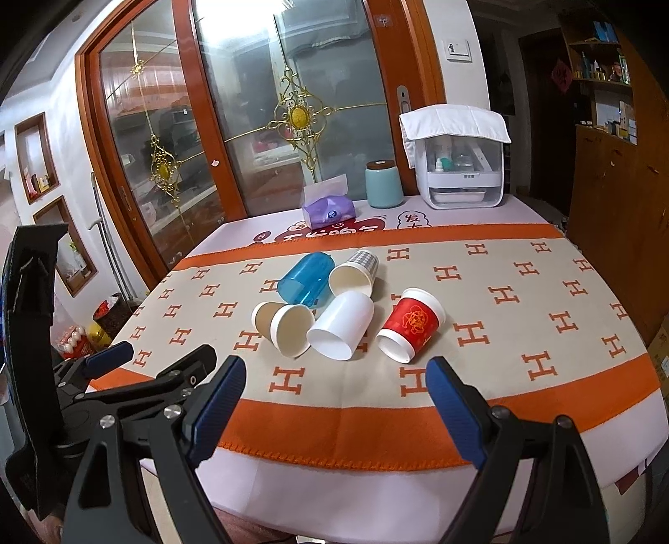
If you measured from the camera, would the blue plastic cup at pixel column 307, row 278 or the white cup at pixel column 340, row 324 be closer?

white cup

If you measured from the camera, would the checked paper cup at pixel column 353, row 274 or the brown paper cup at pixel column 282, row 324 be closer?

brown paper cup

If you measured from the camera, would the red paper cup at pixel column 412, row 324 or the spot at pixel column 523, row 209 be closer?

red paper cup at pixel column 412, row 324

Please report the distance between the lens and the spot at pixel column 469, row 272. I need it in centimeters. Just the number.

42.4

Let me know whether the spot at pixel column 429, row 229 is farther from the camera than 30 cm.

yes

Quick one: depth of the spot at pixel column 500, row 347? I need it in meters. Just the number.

0.287

